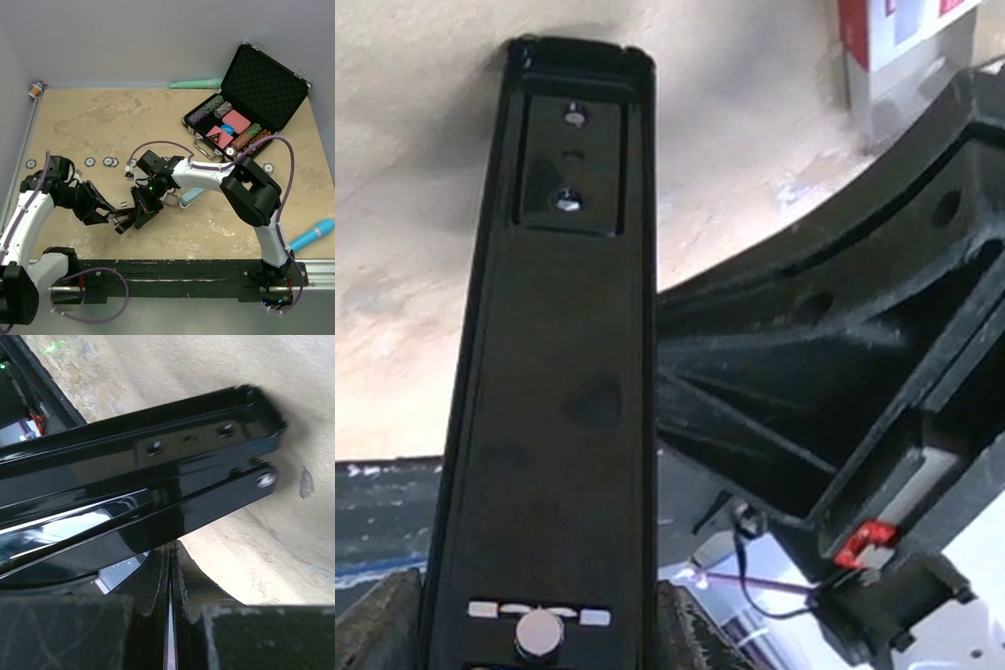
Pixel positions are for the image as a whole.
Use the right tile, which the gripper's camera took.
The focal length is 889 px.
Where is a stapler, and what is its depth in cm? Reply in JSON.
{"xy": [554, 355], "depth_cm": 16.1}
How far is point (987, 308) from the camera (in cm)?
15.8
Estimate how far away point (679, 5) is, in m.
0.215
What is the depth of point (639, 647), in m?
0.134
